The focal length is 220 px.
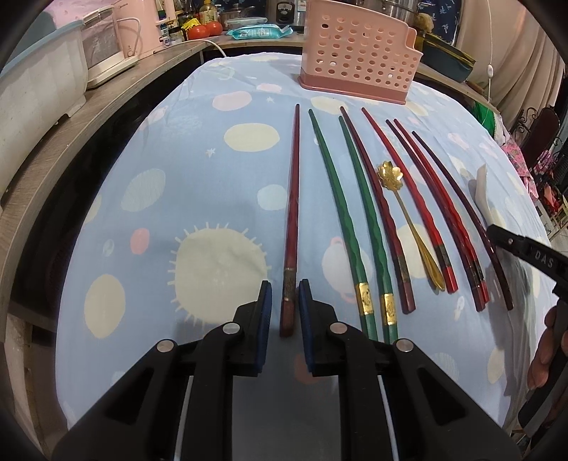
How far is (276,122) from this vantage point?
0.21 meters

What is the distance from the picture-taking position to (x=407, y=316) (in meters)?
0.12

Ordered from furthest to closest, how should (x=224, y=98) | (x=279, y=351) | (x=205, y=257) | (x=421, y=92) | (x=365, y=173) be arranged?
(x=421, y=92)
(x=224, y=98)
(x=365, y=173)
(x=205, y=257)
(x=279, y=351)

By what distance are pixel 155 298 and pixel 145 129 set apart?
0.21 meters

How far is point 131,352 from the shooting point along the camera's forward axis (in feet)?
0.32

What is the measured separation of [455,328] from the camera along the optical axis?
11.0cm

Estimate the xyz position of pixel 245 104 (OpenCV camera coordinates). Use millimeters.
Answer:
(-46, -151, 229)

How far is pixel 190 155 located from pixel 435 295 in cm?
23.4

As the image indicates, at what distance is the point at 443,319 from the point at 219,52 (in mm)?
740

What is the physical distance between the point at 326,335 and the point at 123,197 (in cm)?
19.4

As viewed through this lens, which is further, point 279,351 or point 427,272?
point 427,272

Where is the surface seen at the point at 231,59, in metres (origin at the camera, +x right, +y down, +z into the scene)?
(-0.114, -0.366, 0.353)

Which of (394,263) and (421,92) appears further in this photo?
(421,92)

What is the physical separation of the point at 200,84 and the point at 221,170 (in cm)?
22.0

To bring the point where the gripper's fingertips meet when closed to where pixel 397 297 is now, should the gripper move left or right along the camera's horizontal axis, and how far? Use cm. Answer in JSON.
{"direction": "right", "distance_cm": 7.4}

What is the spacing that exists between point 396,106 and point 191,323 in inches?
14.64

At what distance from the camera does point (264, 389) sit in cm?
9.5

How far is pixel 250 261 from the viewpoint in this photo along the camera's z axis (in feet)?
0.44

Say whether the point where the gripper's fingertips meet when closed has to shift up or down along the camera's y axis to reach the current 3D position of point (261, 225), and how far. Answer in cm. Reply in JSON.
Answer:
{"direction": "up", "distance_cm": 3.8}

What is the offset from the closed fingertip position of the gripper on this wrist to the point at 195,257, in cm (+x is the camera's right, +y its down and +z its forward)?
(-5.7, -1.7, 0.2)

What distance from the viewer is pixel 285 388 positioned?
0.314 feet

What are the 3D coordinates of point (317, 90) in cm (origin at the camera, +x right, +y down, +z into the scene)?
(4.8, -20.5, 27.0)

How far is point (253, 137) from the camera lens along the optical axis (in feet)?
0.65

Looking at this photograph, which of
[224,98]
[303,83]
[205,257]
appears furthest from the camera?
[303,83]

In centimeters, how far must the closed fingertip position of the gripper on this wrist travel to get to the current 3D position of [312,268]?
2.1

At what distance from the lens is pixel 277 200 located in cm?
15.9

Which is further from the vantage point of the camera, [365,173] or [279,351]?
[365,173]
